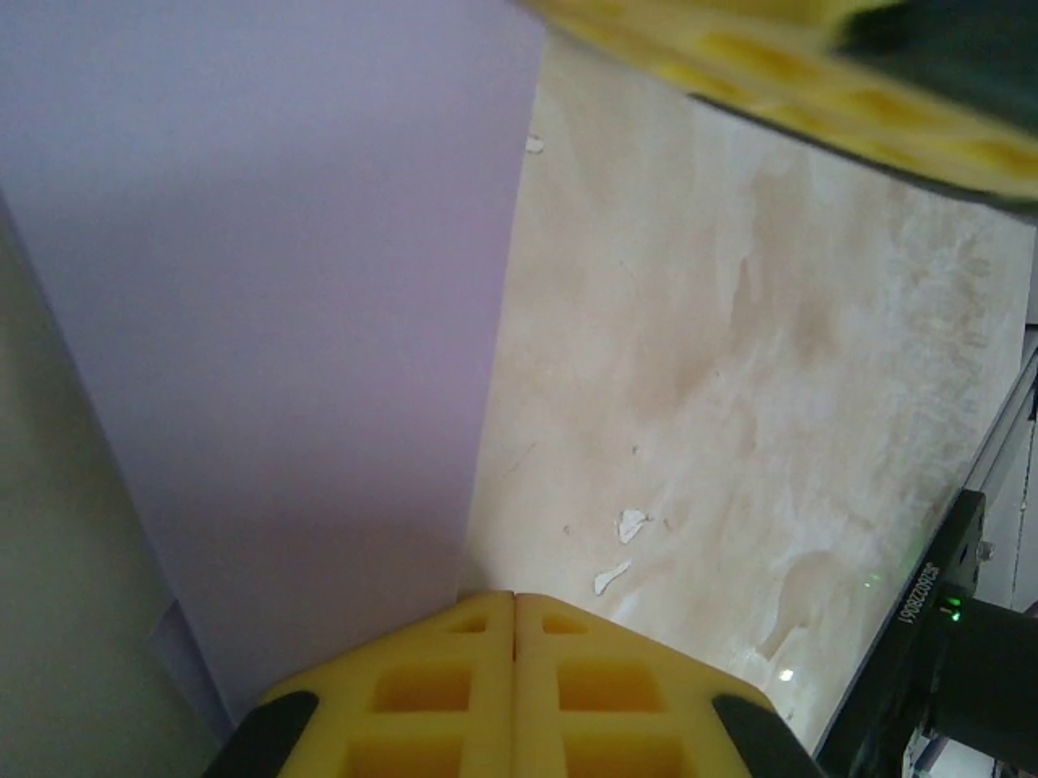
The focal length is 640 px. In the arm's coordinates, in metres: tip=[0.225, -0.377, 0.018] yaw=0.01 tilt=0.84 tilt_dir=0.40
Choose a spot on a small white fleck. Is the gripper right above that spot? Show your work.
Small white fleck: pixel (604, 579)
Going straight down, the gripper lands at: (500, 620)
Offset right in the picture ≈ 0.027 m
Offset up in the picture ≈ -0.003 m
Picture right, in the arm's axes = (cos(yaw), sin(yaw)) = (cos(0.01), sin(0.01)) = (1.000, 0.010)
Picture up, in the arm's axes = (-sin(yaw), cos(yaw)) = (-0.010, 1.000)
Move = offset right × picture right + offset up × picture up = 0.027 × (1.000, 0.010) + (-0.003) × (-0.010, 1.000) = (0.027, -0.003) m
New position = tip + move = (0.225, -0.377) + (0.027, -0.003) = (0.252, -0.380) m
Length of the move = √(0.027² + (-0.003)²) = 0.027 m
Lined up (within 0.02 m)? 0.027 ≥ 0.02, so no
